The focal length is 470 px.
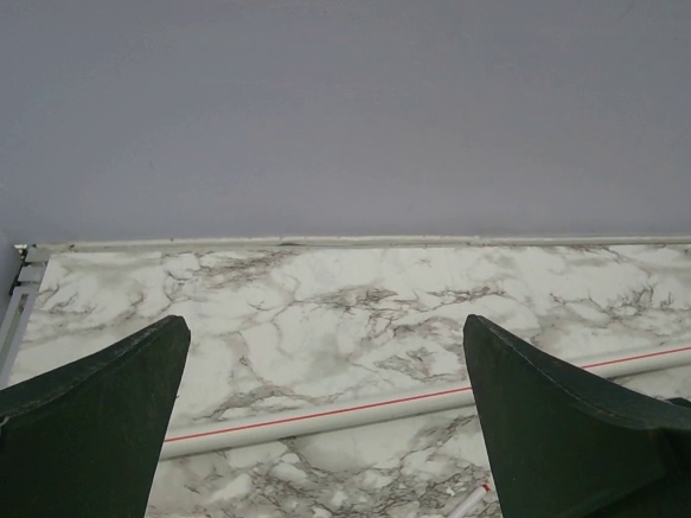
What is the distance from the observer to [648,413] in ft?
0.230

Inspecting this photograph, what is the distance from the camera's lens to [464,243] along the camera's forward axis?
2.113 feet

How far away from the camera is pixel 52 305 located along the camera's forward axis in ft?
1.789

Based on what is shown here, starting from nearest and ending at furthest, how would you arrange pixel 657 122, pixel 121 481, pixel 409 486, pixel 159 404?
1. pixel 121 481
2. pixel 159 404
3. pixel 409 486
4. pixel 657 122

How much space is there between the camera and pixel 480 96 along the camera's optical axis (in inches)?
18.37

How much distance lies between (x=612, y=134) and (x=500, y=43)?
0.199m

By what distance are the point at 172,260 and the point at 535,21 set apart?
47.8 centimetres

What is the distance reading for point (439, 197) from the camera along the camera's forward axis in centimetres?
59.1

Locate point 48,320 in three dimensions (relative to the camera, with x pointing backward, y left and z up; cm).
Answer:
(-53.4, 34.6, -7.2)

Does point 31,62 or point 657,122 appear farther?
point 657,122

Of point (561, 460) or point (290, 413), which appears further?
point (290, 413)

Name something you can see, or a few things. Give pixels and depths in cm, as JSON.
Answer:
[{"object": "red-tipped white marker", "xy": [455, 515], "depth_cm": 44.0}, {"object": "low red-striped pipe", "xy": [354, 405], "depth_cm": 49.9}]

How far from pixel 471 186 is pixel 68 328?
50.8 centimetres

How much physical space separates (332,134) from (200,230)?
227 mm

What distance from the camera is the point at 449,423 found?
0.497m

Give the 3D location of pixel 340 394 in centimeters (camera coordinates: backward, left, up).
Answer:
(-50.7, 0.5, -14.8)

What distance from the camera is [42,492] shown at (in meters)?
0.078

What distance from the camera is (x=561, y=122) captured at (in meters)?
0.503
